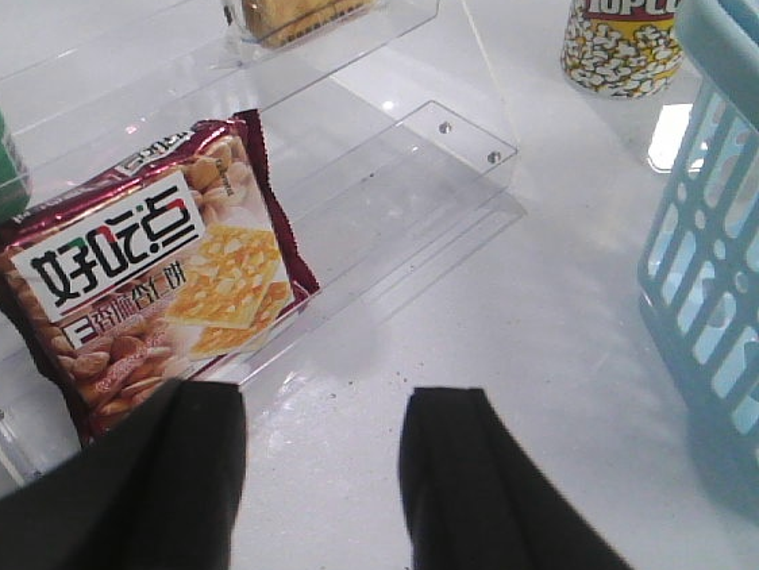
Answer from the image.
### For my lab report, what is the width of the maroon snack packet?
13.5 cm wide.

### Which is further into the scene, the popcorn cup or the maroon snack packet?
The popcorn cup is more distant.

